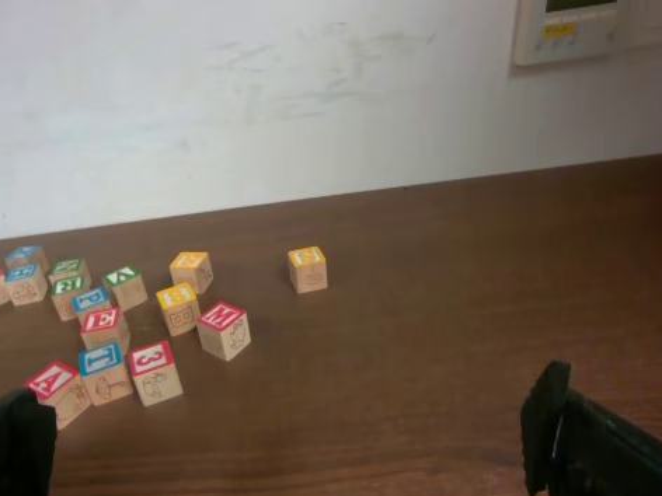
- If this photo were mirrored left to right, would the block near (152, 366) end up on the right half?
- Yes.
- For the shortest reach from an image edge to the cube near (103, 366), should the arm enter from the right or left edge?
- Left.
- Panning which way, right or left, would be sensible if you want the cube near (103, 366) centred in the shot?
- Left.
